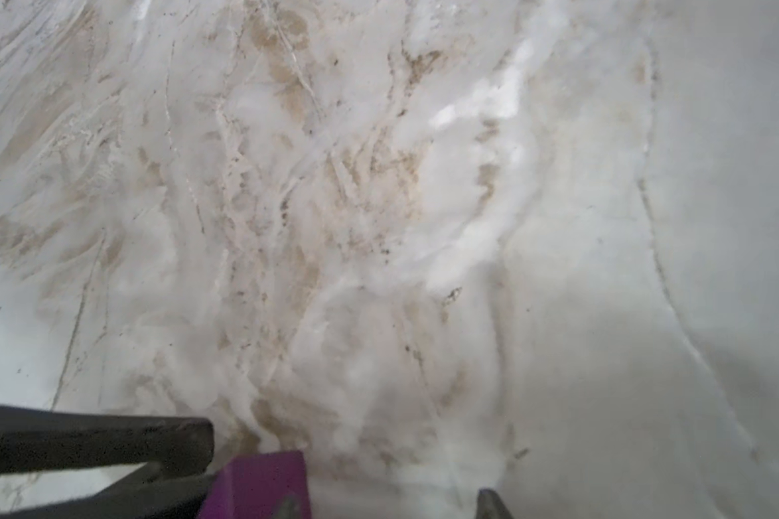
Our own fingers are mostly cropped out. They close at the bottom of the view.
How far must I push the gripper forward so the fingertips line up with the purple block @ (259,479), in cm?
Answer: 0.9 cm
Which way to the purple block @ (259,479) from the tool tip, left or right?
[A] right
[B] left
Answer: B
